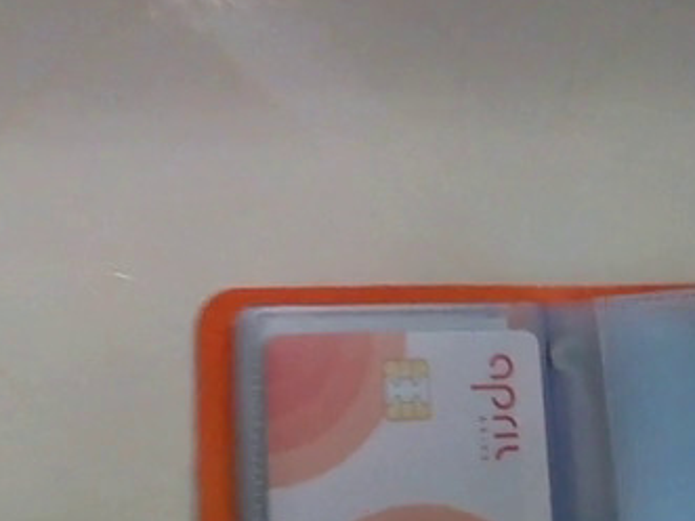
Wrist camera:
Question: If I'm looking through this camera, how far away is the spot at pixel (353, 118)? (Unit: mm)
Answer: 174 mm

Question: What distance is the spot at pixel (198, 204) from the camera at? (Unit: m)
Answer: 0.161 m

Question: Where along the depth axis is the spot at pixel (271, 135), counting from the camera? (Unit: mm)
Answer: 168 mm

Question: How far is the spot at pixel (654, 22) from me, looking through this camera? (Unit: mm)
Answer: 200 mm

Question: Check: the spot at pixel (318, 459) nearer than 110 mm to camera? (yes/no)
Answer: no

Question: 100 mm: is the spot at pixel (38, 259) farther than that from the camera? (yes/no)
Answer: yes

